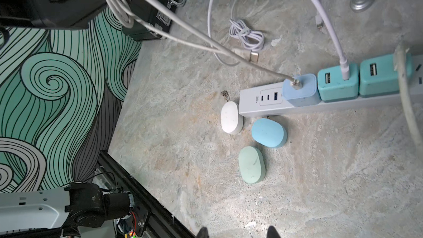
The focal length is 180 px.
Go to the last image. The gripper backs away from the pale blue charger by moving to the left.
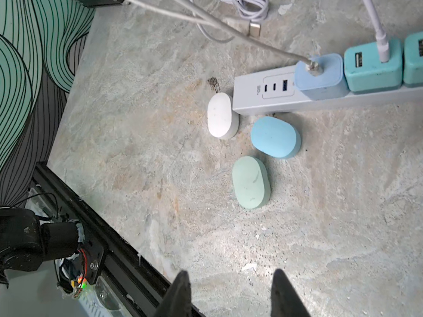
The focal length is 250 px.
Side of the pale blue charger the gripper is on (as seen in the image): left
